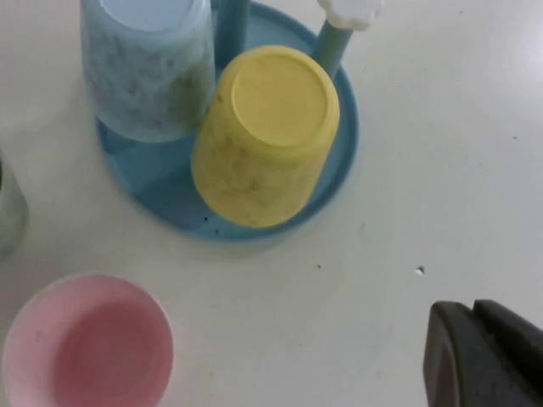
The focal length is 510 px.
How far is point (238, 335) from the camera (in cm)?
35.5
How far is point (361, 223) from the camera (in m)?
0.39
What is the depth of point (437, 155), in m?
0.42
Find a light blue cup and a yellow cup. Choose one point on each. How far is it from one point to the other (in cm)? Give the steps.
Light blue cup: at (148, 48), depth ≈ 24.0 cm
Yellow cup: at (266, 135), depth ≈ 24.1 cm
Difference in the image plane ≈ 6.8 cm
Depth difference = 24.1 − 24.0 = 0.1 cm
Straight-line distance = √(difference in the image plane² + depth difference²) = √(6.8² + 0.1²) = 6.8 cm
